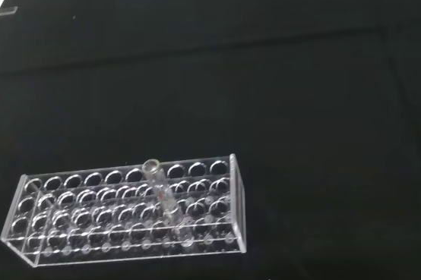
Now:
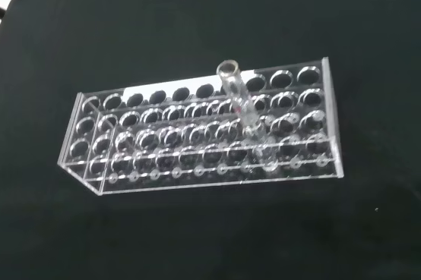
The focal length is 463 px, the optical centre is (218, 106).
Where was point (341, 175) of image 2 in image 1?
[244, 251]
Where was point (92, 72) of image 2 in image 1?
[35, 151]
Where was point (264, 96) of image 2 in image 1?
[185, 182]
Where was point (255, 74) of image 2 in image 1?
[177, 165]
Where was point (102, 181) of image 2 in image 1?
[37, 255]
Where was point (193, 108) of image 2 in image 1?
[124, 190]
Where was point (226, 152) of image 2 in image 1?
[150, 231]
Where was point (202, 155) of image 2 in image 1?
[129, 233]
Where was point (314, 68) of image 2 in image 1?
[223, 162]
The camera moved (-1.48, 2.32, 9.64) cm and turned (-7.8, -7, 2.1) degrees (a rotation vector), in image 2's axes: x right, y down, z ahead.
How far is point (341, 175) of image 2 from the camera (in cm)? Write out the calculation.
Match in image 1: (244, 251)
Lens distortion: small
Without the rotation = (244, 251) rotated by (7.8, 7, -2.1) degrees = (304, 184)
Parallax in x = 304 - 341 = -37 px
Pixels from centre = 304 - 218 = 86 px
Depth = (focal length * move right - pixels from centre * move ahead) / parallax = (463 * (-1.48) - 86 * 9.64) / (-37) = (-685.24 - 829.04) / (-37) = -1514.28 / (-37) = 40.9 cm
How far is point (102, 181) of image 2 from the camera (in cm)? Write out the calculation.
Match in image 1: (37, 255)
Lens distortion: small
Without the rotation = (37, 255) rotated by (7.8, 7, -2.1) degrees = (108, 189)
Parallax in y = 189 - 181 = 8 px, too small to triangulate
Depth: about 47.9 cm
